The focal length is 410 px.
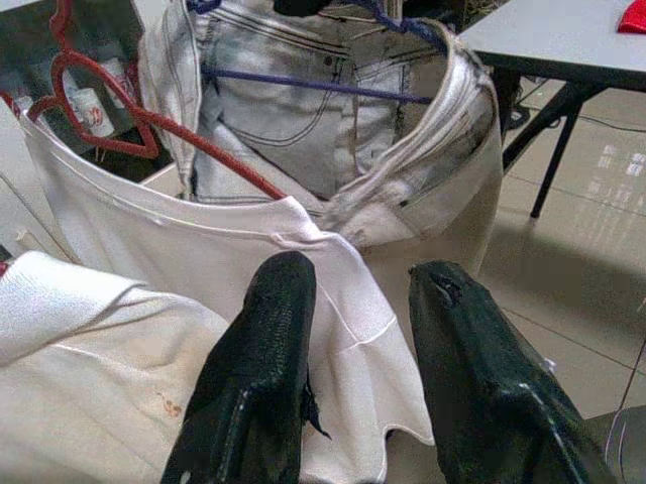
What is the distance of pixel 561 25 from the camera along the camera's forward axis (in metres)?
0.51

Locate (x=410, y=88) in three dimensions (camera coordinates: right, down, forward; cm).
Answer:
(6.4, -12.2, 31.9)

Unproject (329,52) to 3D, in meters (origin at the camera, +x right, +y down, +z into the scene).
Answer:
(0.001, -0.157, 0.334)

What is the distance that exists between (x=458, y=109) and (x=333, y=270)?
0.470 ft

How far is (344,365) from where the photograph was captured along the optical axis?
29.1 centimetres

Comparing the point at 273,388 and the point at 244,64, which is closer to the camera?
the point at 273,388

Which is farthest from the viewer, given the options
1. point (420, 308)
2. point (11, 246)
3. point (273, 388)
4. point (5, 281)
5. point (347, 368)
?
point (11, 246)

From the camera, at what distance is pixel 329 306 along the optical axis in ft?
0.88

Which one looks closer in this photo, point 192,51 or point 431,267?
point 431,267

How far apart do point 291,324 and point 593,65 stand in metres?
0.51

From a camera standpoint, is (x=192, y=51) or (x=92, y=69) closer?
(x=92, y=69)

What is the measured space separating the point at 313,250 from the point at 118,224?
7.47 inches

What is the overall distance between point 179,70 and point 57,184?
0.15 meters

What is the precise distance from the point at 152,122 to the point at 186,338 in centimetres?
12.5

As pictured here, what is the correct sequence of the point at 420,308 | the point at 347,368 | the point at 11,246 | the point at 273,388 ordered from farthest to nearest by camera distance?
the point at 11,246
the point at 347,368
the point at 420,308
the point at 273,388

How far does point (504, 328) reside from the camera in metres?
0.07

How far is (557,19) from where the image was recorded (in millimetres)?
526

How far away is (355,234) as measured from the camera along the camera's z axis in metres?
0.32

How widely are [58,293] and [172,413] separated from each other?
8.8 centimetres

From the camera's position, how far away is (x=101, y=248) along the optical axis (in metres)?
0.39

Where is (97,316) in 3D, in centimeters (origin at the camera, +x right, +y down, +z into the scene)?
(-10.7, 3.3, 19.0)

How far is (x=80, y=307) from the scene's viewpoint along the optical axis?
186 mm

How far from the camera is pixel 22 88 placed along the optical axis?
0.68 metres
